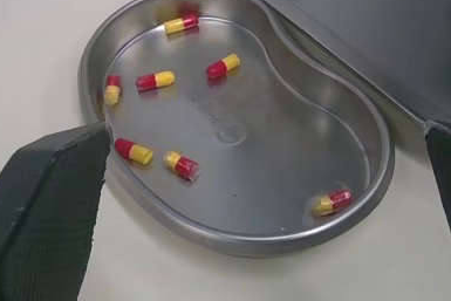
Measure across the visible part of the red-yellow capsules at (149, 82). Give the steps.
Actual size ≈ 2.1 cm
Endpoints: (136, 85), (173, 77)
Apparent size = √((173 - 136)² + (85 - 77)²) = 38 px
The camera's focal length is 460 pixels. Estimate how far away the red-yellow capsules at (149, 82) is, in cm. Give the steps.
Depth = focal length · actual size / apparent size = 460 · 2.1 / 38 = 25.4 cm
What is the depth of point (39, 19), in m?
0.296
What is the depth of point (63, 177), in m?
0.076
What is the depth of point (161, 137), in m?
0.230
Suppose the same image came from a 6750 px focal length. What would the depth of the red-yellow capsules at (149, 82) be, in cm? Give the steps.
Depth = focal length · actual size / apparent size = 6750 · 2.1 / 38 = 373.0 cm
